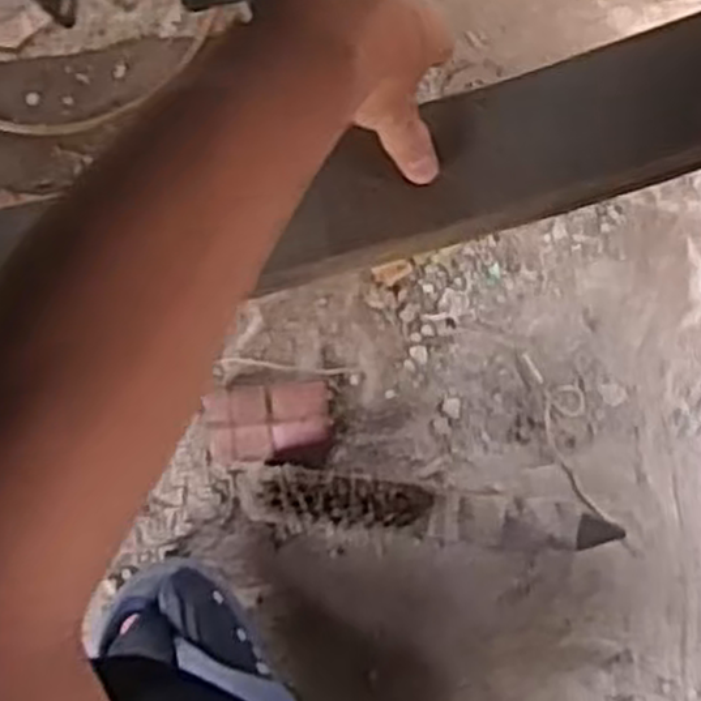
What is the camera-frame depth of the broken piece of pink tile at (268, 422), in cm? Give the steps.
Edges: (201, 426), (335, 419)
True span across the view ≈ 8.9 cm
Span in the image = √((335 − 201)² + (426 − 419)²) = 134 px
Focal length ≈ 1050 px
Distance from the camera = focal length × true span ÷ span in the image = 1050 × 8.9 ÷ 134 = 69.7 cm
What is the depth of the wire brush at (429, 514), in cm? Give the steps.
Edges: (237, 492), (623, 528)
True span across the view ≈ 24.5 cm
Span in the image = √((623 − 237)² + (528 − 492)²) = 388 px
Distance from the camera = focal length × true span ÷ span in the image = 1050 × 24.5 ÷ 388 = 66.3 cm
